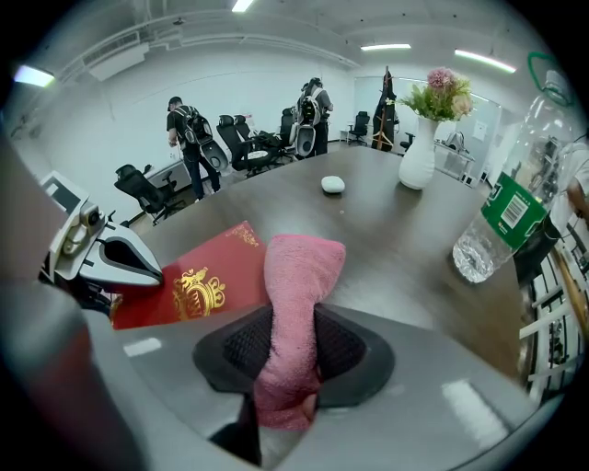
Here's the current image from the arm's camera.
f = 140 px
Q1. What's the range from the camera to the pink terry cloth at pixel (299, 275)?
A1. 10.3 centimetres.

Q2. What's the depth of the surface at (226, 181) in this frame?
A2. 236.9 centimetres.

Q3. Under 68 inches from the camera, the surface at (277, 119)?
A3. No.

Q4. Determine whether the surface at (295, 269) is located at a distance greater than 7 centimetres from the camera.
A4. Yes.

